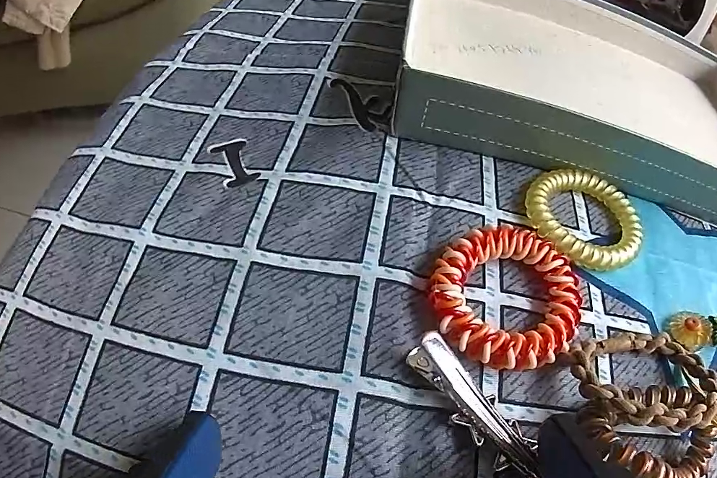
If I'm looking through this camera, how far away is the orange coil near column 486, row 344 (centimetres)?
approximately 12.8 cm
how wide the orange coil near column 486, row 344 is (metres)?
approximately 0.050 m
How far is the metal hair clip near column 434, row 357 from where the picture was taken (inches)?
approximately 5.0 in
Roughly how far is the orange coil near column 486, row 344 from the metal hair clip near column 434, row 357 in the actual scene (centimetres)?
approximately 1.6 cm
